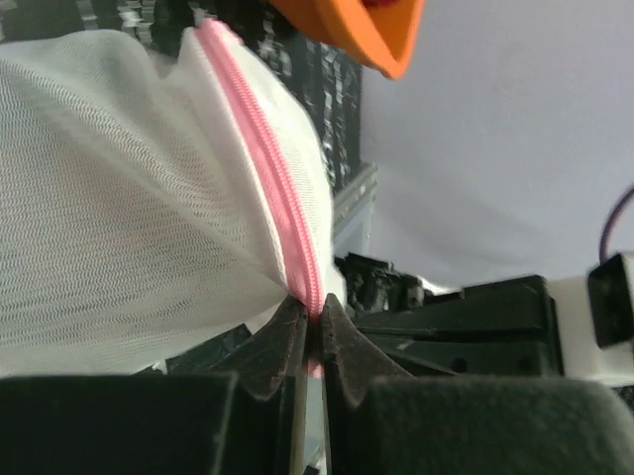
Input: is the point at 5,334 behind the point at 624,230 depth-wise
Write 1 for yes and 0 for no.
Output: 0
Input: is the point at 429,224 behind the point at 529,158 depth-wise
Write 1 for yes and 0 for no.
Output: 1
Input: is the point at 575,124 behind the point at 533,223 depth-wise
Write 1 for yes and 0 for no.
Output: 0
Input: Work out how far the point at 529,158 is from the point at 533,223.
Output: The distance is about 10.4 cm.
